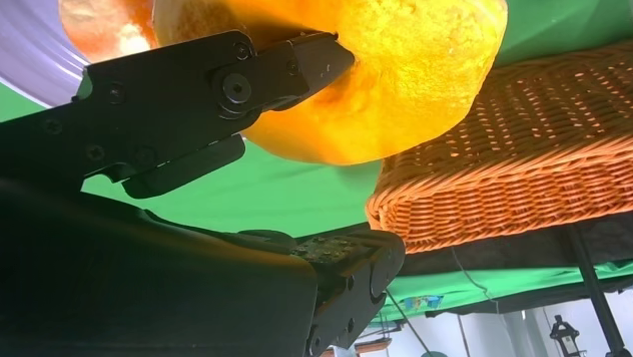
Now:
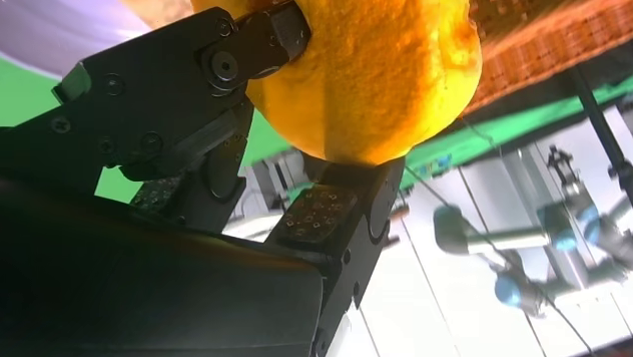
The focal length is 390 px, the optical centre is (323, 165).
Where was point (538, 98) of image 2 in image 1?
[537, 259]
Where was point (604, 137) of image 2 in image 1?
[604, 318]
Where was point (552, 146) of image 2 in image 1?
[557, 316]
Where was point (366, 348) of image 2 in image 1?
out of view
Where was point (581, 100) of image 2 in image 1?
[581, 271]
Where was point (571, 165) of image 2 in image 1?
[576, 343]
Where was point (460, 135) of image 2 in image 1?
[451, 277]
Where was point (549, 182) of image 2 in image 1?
[552, 355]
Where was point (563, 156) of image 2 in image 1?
[569, 331]
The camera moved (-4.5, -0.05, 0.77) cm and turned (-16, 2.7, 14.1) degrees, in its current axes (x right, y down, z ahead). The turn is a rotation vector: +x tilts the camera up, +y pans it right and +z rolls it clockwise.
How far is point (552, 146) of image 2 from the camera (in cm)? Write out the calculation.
In image 1: (557, 316)
Lens distortion: small
Without the rotation = (557, 316) rotated by (16, -2.7, -14.1) degrees = (538, 145)
Shift in x = 538 - 552 = -14 px
Pixels from centre = 538 - 323 = 215 px
Depth = (focal length * move right - pixels from centre * move ahead) / shift = (390 * (-4.5) - 215 * 0.77) / (-14) = (-1755 - 165.55) / (-14) = -1920.55 / (-14) = 137.2 cm
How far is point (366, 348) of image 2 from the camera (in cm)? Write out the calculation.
In image 1: out of view, so can't triangulate
Depth: about 195.5 cm
